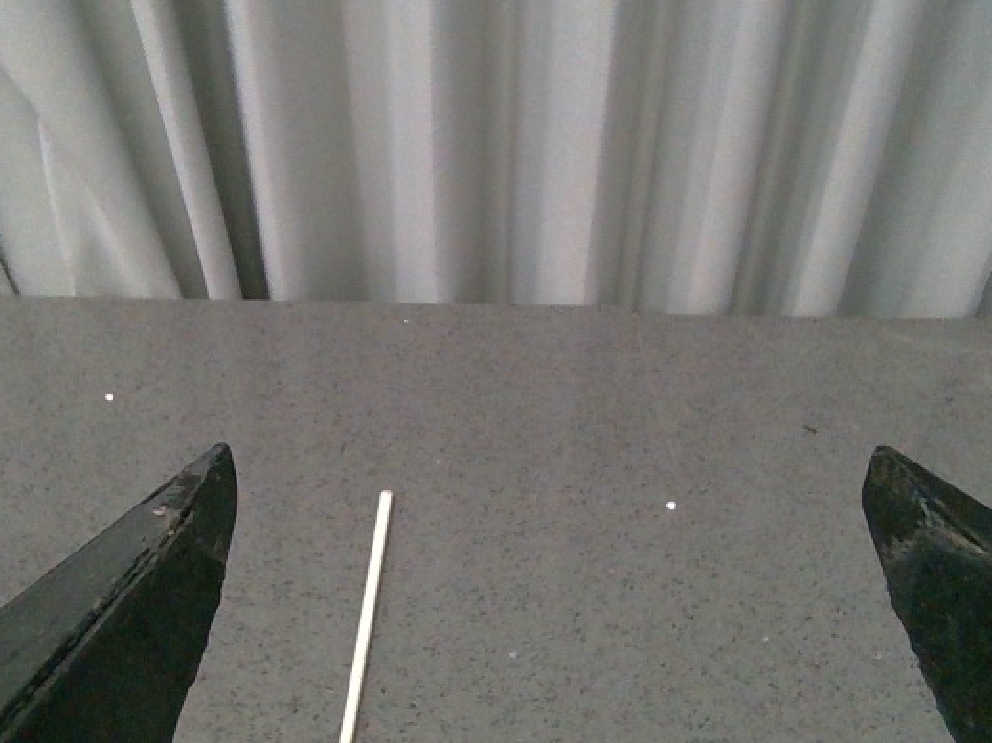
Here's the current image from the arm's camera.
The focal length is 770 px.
What 3D move, in the hand's own frame, puts the fingertips on the chopstick seen at (366, 617)?
It's 0.065 meters to the left, 0.284 meters down and 0.190 meters forward.
